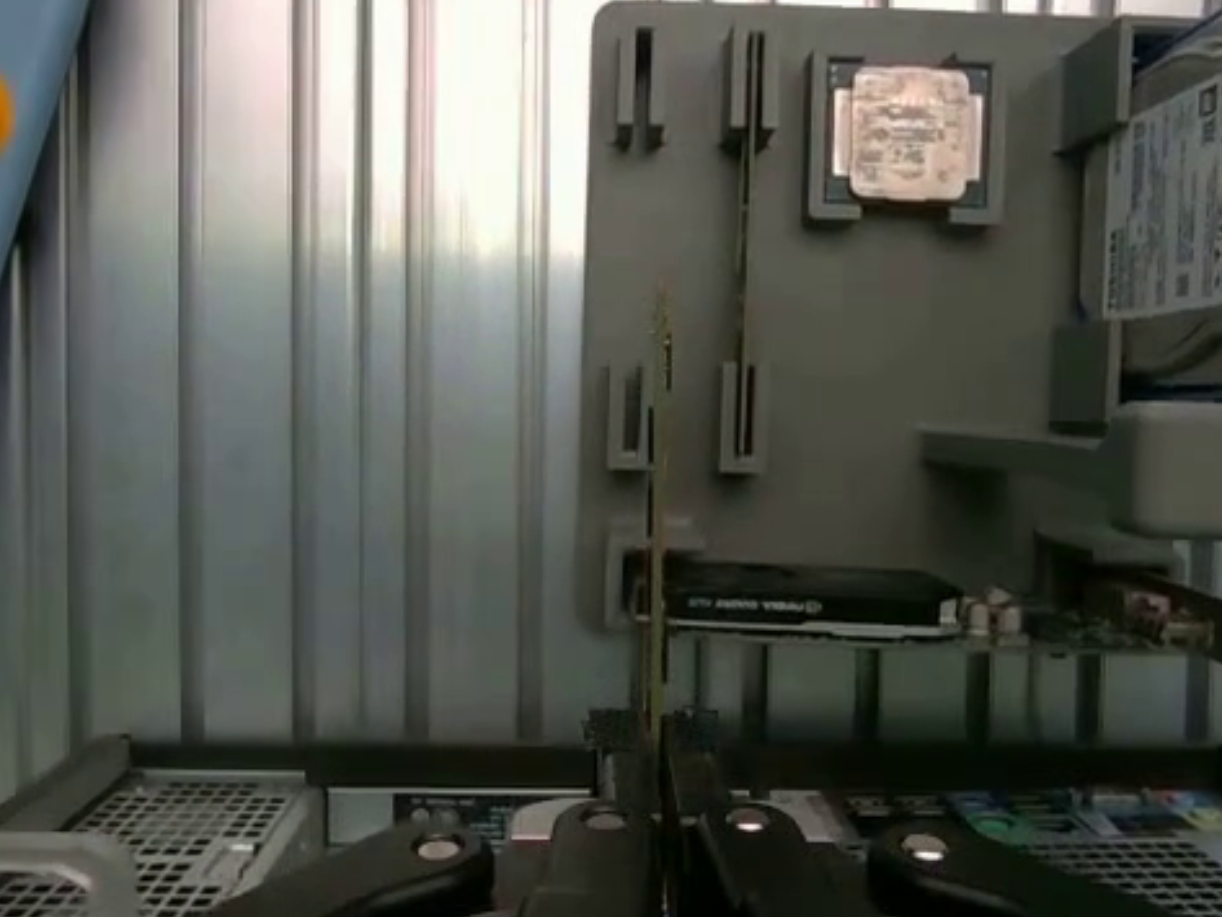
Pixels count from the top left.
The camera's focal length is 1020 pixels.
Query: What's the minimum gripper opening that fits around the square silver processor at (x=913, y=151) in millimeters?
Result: roughly 42 mm
